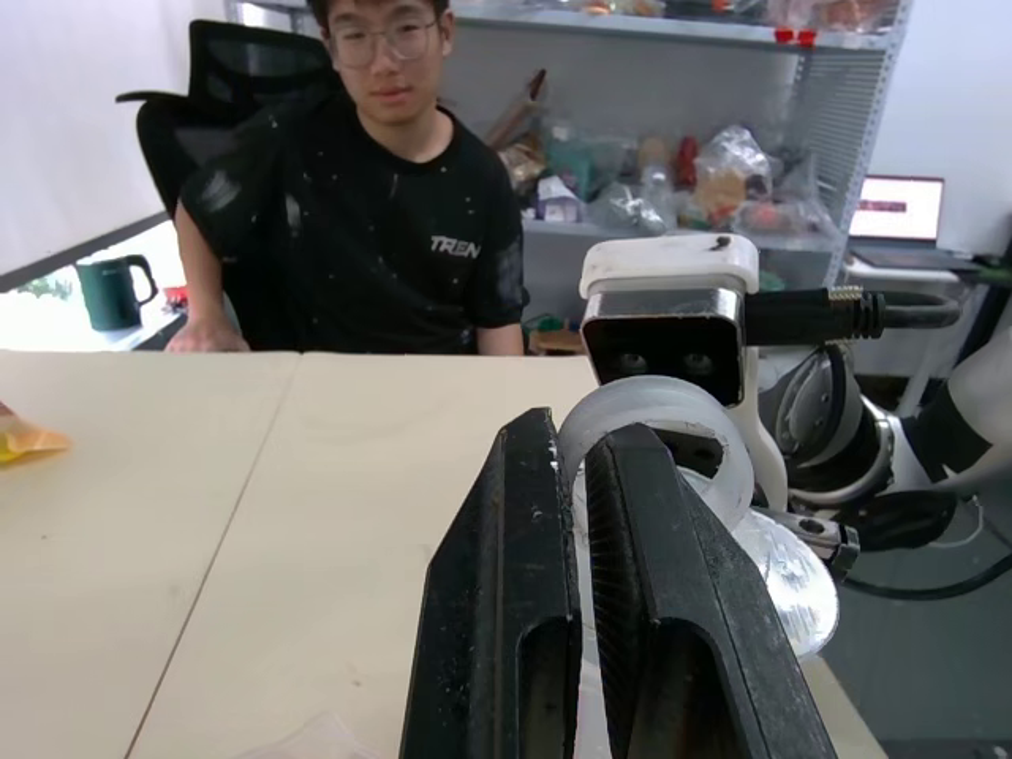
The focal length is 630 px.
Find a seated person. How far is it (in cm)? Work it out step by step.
Pixel: (380, 188)
Edges: (193, 175), (508, 178)
Size in pixels = sqrt((508 - 193)^2 + (178 - 175)^2) = 315 px
True size ≈ 46.5 cm
Distance from the camera = focal length * true size / size in pixels = 630 * 46.5 / 315 = 93.0 cm
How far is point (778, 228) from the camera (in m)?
1.538
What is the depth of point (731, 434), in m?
0.111
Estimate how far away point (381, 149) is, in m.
0.873
